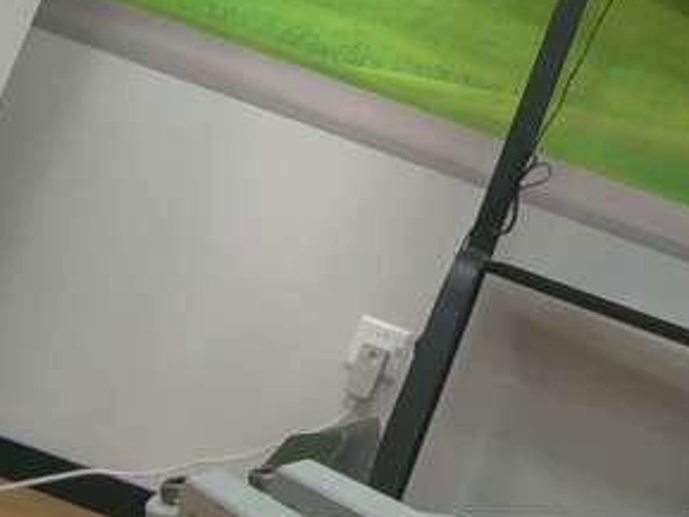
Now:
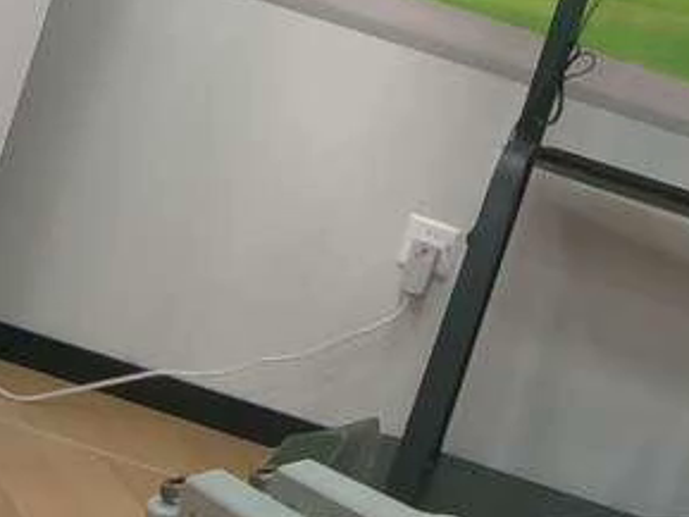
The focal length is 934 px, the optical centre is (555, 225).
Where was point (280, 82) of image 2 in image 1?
[235, 176]
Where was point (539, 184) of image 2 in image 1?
[491, 293]
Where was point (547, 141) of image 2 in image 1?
[502, 246]
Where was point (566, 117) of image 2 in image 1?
[521, 225]
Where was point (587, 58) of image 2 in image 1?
[545, 169]
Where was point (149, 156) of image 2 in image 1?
[97, 245]
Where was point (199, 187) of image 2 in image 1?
[146, 278]
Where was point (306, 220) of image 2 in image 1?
[254, 316]
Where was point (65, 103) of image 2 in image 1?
[14, 189]
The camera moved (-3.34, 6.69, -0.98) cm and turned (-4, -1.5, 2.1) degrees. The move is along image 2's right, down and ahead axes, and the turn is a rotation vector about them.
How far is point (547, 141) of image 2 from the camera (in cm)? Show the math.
Same point in image 1: (502, 246)
Lens distortion: small
Corrected for the turn = (502, 246) rotated by (4, 1.5, -2.1) degrees = (526, 182)
Shift in y = 182 - 141 = 41 px
Pixels from centre = 182 - 225 = -43 px
Depth = (focal length * move down - pixels from centre * move ahead) / shift = (934 * 6.69 - (-43) * (-0.98)) / 41 = (6248.46 - 42.14) / 41 = 6206.32 / 41 = 151.4 cm
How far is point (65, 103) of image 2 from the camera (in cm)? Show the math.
Same point in image 1: (14, 189)
Lens distortion: small
Corrected for the turn = (14, 189) rotated by (4, 1.5, -2.1) degrees = (42, 144)
Shift in y = 144 - 103 = 41 px
Pixels from centre = 144 - 225 = -81 px
Depth = (focal length * move down - pixels from centre * move ahead) / shift = (934 * 6.69 - (-81) * (-0.98)) / 41 = (6248.46 - 79.38) / 41 = 6169.08 / 41 = 150.5 cm
